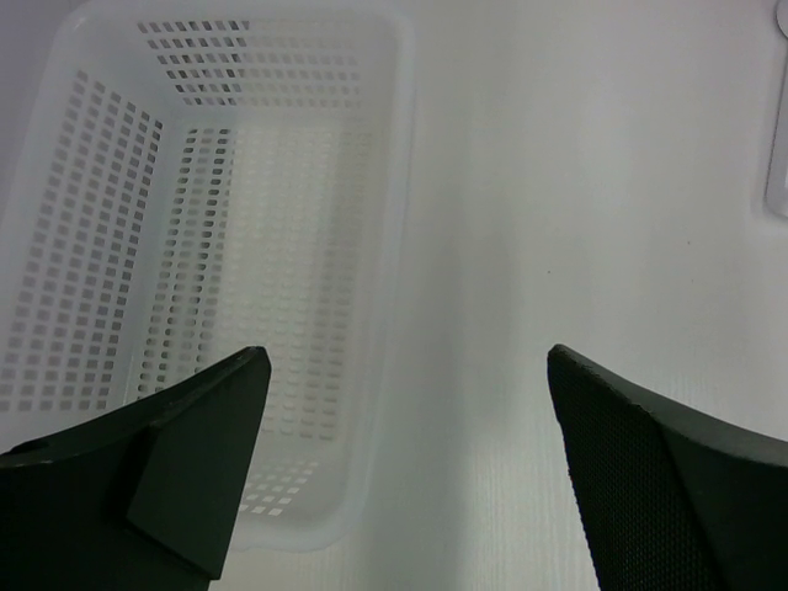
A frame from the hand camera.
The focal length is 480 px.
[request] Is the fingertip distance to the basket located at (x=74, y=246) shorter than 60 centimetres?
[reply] yes
